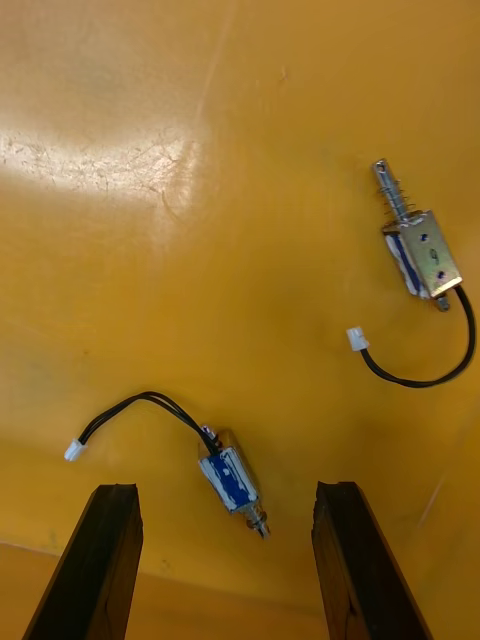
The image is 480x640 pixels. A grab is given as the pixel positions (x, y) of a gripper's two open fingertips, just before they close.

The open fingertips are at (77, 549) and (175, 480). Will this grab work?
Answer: No

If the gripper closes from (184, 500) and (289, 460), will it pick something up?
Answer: Yes

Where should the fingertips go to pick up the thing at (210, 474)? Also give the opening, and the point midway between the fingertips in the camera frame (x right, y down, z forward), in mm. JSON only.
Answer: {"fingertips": [[197, 497], [277, 462]], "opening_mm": 38, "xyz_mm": [3, 73, 169]}

